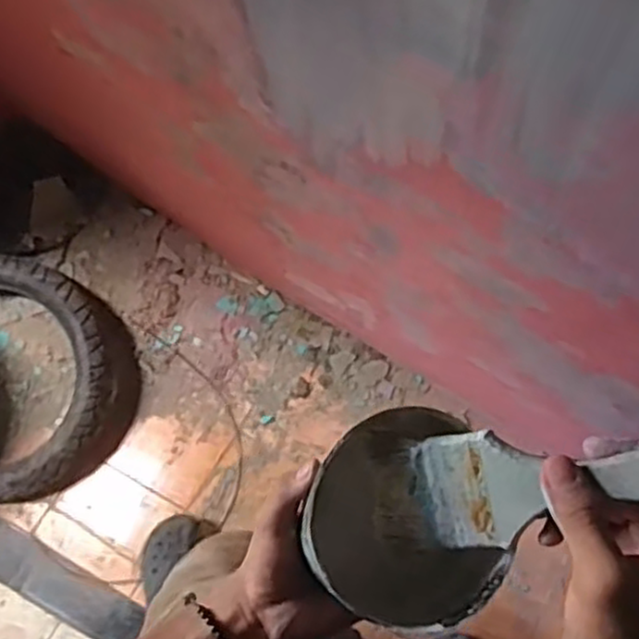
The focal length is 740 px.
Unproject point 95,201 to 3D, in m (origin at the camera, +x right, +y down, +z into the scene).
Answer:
(-0.481, -0.255, 1.738)

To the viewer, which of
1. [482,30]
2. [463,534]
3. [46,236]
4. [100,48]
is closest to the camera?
[463,534]

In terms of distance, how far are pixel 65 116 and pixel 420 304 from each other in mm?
840

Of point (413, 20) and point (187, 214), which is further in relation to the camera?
point (187, 214)

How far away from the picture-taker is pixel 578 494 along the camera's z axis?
0.335 metres

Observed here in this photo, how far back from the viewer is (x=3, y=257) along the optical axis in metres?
1.700

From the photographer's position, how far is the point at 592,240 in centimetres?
74.6

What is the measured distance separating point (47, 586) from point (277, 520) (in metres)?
1.336

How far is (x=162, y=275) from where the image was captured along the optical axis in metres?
1.759

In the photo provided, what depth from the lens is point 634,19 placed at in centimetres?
47.8

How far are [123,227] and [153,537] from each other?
0.695 metres

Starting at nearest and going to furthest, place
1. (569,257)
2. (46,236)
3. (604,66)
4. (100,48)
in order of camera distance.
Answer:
(604,66) < (569,257) < (100,48) < (46,236)

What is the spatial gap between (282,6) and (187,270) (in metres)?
1.068

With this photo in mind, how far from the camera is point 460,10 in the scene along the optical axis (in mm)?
580

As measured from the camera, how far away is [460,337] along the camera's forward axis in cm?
134.3

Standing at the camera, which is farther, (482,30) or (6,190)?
(6,190)

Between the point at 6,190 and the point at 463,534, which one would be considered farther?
the point at 6,190

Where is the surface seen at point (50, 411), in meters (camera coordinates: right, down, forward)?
(-0.584, 0.211, 1.728)

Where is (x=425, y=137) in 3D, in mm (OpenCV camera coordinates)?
(118, -194, 799)

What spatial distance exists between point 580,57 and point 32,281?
138.0 cm

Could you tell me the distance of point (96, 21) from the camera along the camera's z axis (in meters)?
1.042

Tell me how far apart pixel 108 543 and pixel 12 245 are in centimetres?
67.5

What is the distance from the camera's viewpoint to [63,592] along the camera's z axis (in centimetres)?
162.2
